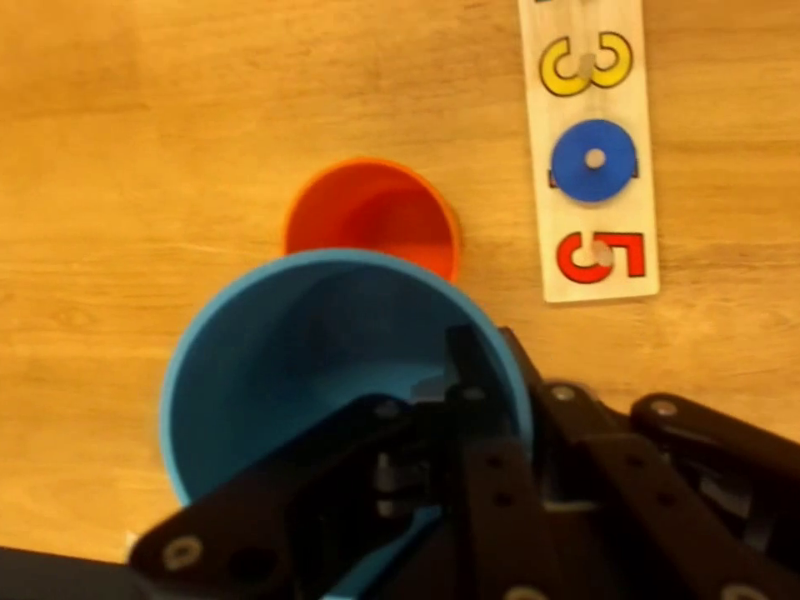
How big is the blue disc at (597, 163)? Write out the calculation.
Actual span ≈ 3.8 cm
Edges: (562, 135), (625, 186)
Span in the image = √((625 - 562)² + (186 - 135)²) = 81 px
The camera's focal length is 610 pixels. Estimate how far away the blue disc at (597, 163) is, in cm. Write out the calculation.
Depth = focal length · actual span / span in the image = 610 · 3.8 / 81 = 28.6 cm
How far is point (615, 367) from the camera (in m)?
0.321
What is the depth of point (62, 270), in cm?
40.5
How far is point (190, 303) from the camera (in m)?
0.383
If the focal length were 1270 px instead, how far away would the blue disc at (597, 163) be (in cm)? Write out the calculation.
Depth = focal length · actual span / span in the image = 1270 · 3.8 / 81 = 59.6 cm
